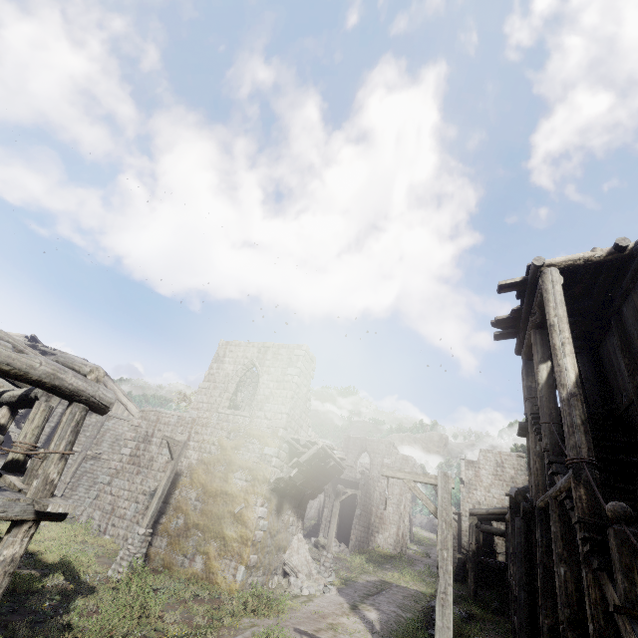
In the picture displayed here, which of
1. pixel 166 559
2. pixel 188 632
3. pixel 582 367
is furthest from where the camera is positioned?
pixel 166 559

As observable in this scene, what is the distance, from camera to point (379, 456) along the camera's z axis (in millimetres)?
36312

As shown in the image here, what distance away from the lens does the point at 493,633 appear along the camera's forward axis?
15.0 metres

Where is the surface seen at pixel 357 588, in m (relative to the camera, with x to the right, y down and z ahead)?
(2.04, 14.30, 16.92)

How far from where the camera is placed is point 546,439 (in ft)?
27.3

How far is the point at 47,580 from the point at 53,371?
9672 mm

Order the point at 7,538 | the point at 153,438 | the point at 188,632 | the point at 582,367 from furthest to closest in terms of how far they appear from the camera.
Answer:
the point at 153,438 > the point at 582,367 > the point at 188,632 > the point at 7,538

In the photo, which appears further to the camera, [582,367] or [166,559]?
[166,559]

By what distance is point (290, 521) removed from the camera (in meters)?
16.6

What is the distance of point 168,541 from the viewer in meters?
14.2

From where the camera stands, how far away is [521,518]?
37.0 feet

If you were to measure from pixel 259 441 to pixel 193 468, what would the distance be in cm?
360

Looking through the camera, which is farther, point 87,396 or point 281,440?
point 281,440

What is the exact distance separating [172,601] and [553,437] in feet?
42.3

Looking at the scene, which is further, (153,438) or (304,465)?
(153,438)

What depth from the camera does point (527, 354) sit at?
451 inches

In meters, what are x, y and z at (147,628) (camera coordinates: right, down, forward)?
(-4.60, 8.28, 8.53)

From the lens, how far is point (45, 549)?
522 inches

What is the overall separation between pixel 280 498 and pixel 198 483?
4004 mm

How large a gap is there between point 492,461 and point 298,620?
28.7 metres

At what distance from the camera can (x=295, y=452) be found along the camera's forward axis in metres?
17.2

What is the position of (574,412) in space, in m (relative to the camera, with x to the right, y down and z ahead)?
(5.19, 1.89, 6.48)

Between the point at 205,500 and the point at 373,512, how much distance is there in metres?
24.5
